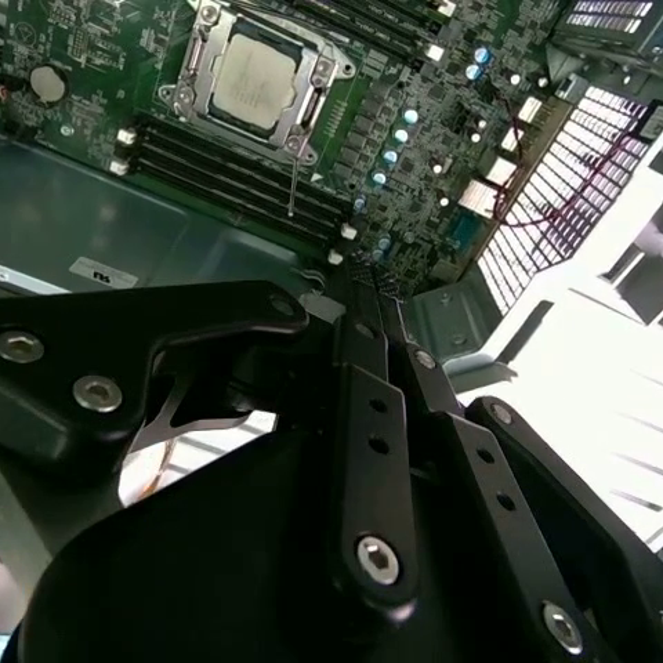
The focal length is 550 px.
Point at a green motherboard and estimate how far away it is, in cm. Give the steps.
Pixel: (184, 97)
Edge pixels: (44, 145), (499, 145)
Size in pixels = 499 - 44 = 455 px
Real size ~ 28.4 cm
Distance from the camera = focal length * real size / size in pixels = 550 * 28.4 / 455 = 34.3 cm
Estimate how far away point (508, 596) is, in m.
0.066
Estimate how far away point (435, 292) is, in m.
0.329
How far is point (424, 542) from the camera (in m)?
0.078
